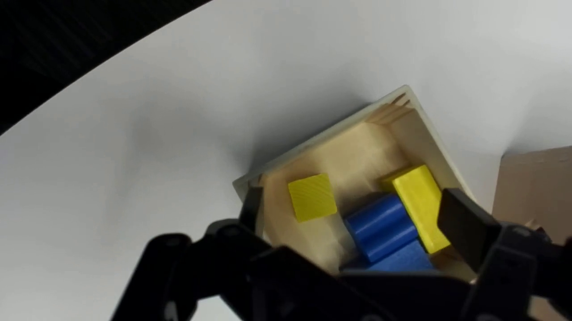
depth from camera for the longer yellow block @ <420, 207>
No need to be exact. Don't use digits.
twenty-four centimetres
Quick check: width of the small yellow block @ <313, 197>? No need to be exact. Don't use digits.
three centimetres
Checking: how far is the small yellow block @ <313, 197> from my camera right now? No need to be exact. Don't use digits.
twenty-four centimetres
